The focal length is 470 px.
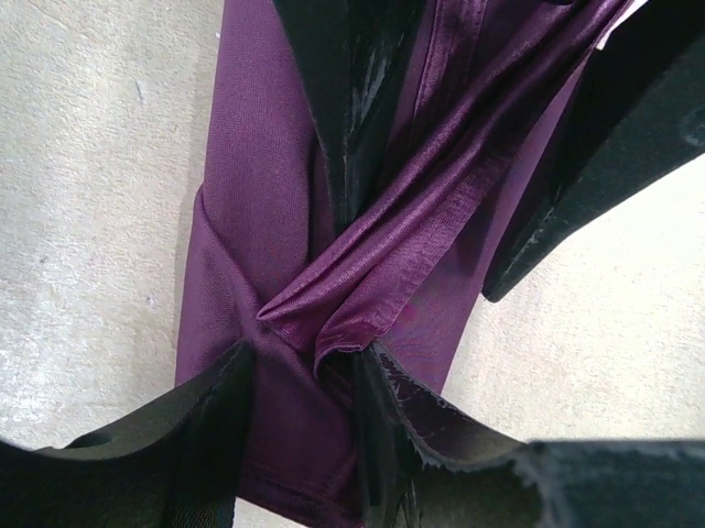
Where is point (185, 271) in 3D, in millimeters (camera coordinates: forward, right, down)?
(145, -52, 2)

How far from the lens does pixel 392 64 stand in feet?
0.370

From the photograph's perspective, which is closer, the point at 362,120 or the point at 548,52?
the point at 362,120

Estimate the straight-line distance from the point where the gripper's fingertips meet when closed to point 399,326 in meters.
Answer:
0.030

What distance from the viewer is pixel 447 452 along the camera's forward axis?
6.8 cm

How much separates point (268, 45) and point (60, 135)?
0.065 meters

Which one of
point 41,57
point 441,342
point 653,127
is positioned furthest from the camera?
point 441,342

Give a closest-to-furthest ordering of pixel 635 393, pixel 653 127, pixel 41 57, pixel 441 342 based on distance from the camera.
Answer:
pixel 653 127, pixel 41 57, pixel 441 342, pixel 635 393

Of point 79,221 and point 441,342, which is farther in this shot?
point 441,342

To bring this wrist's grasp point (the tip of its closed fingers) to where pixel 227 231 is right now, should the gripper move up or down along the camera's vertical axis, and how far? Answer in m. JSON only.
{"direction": "up", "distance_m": 0.036}

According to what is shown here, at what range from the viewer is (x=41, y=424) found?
139 millimetres

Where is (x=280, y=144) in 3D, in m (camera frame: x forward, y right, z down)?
(0.139, -0.021, -0.035)

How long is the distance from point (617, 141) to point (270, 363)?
0.339 ft

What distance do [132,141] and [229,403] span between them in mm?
83

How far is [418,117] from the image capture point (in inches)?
5.87

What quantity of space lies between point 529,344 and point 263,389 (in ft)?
0.344

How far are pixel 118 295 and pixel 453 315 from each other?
108 millimetres

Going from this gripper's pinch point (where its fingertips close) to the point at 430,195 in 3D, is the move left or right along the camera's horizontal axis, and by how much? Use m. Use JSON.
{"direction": "right", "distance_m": 0.036}

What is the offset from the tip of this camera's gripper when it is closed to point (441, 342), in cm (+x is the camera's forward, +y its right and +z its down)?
(1.5, 4.4, 0.0)

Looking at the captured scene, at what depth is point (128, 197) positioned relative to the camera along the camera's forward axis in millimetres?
138

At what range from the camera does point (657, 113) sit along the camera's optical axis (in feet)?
0.244

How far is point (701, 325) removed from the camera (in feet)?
0.680

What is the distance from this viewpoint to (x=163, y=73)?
137mm

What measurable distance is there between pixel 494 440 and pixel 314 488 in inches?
2.97

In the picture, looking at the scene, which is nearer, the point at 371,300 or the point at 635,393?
the point at 371,300

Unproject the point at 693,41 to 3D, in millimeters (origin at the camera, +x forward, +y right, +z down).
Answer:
(63, 44, -29)

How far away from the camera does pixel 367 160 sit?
12.6 centimetres
